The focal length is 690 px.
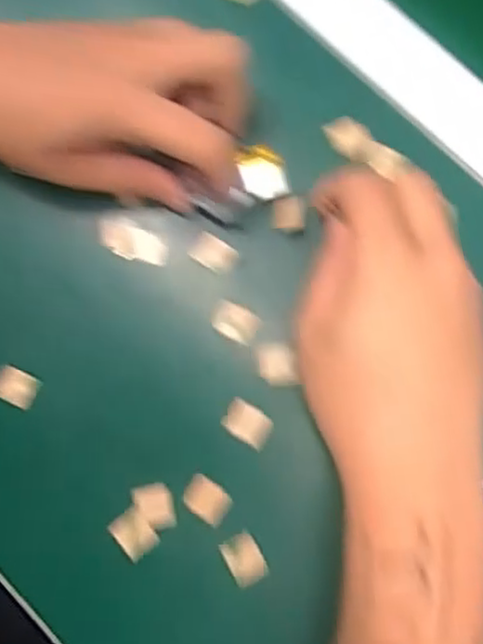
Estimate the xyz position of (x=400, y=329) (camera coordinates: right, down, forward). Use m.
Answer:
(0.059, 0.003, 0.257)

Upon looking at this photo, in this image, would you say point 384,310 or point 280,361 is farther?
point 280,361

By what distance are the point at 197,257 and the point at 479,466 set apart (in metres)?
0.168

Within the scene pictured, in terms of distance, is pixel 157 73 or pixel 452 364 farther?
pixel 157 73

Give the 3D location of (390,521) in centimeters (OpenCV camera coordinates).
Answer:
(5.4, 7.1, 25.5)

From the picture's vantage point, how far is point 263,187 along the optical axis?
342 mm

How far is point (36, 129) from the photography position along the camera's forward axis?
0.311 metres

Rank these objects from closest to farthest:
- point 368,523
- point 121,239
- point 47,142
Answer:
1. point 368,523
2. point 47,142
3. point 121,239

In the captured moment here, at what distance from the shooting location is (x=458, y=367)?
0.855 feet

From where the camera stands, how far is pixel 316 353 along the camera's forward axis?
0.911 ft

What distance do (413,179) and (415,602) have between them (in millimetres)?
170

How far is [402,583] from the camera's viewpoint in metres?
0.256

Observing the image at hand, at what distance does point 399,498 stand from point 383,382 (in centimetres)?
4.2

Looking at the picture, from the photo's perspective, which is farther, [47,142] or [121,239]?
[121,239]

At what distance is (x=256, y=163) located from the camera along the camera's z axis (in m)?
0.336

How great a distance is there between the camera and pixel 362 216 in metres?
0.295

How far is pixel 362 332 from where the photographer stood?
0.858 feet

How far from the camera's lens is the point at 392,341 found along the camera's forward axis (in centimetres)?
25.7

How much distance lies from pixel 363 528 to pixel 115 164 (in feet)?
0.630

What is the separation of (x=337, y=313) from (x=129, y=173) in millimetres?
130

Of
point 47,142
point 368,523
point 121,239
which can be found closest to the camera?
point 368,523

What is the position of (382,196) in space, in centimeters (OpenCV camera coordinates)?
(6.1, -5.4, 29.3)

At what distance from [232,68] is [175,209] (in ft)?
0.267
